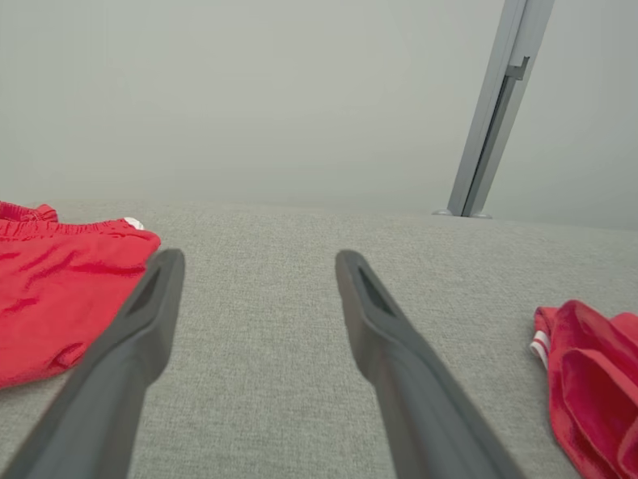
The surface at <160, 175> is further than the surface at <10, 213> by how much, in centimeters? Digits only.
36.5
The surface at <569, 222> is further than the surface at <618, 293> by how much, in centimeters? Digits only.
43.7
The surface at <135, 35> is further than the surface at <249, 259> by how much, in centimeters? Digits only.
26.6
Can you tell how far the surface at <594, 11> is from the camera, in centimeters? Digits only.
59.2
